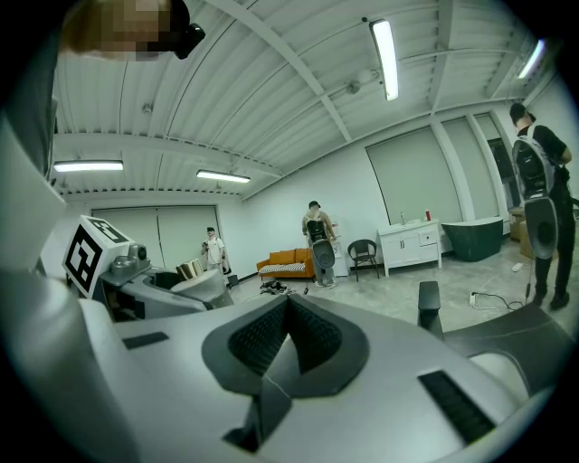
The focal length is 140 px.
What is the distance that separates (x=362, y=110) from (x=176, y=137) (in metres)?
3.04

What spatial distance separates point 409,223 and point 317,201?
197.6 cm

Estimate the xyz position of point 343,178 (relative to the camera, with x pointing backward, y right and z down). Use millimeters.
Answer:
(-2790, 1181, -1100)

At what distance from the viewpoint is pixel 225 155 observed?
2259 millimetres

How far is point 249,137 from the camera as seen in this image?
203.8 centimetres

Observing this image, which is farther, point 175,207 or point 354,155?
point 175,207

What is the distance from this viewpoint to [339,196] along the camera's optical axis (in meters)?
2.88

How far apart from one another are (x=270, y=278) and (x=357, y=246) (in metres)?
2.45

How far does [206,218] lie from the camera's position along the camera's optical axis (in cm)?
376.9

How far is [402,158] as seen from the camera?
207.7cm

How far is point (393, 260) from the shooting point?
76.79 inches

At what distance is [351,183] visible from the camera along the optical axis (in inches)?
106.35

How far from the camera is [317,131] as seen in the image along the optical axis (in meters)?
2.26

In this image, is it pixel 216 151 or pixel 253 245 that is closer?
pixel 216 151

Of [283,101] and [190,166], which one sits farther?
[190,166]

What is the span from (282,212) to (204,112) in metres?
2.89

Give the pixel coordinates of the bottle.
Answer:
[192,269]

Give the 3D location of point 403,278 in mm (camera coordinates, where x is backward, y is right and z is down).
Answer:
(-1719, 1813, 801)
